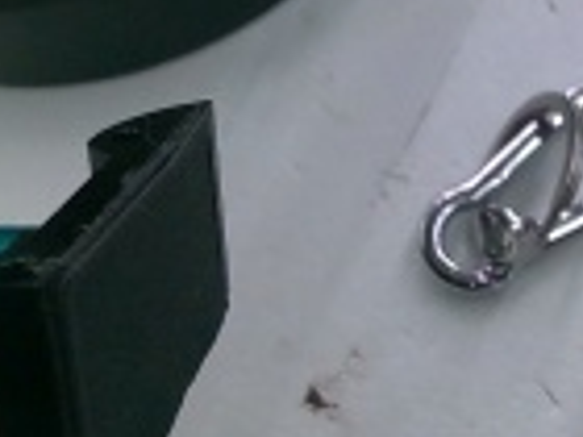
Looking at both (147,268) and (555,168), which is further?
(555,168)

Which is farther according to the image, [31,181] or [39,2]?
[31,181]

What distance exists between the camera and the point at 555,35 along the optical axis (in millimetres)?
167

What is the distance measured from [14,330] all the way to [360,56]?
116mm

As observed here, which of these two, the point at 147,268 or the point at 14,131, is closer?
the point at 147,268

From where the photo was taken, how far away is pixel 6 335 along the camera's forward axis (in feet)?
0.243

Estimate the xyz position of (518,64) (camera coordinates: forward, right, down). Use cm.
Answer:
(16.8, 4.3, -2.9)

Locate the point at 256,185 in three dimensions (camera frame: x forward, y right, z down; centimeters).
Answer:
(17.4, -0.6, -0.7)

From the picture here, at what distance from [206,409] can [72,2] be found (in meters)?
0.074

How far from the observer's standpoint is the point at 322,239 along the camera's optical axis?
6.57 inches

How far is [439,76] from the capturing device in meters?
0.171

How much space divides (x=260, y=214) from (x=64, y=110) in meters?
0.048

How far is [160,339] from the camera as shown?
0.090 m

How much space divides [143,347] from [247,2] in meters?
0.107

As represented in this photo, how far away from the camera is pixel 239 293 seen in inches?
6.61

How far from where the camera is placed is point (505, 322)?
15.3 centimetres

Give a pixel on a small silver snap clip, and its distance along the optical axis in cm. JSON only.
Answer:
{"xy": [547, 185], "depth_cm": 15.8}

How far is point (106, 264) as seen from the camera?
0.080 m
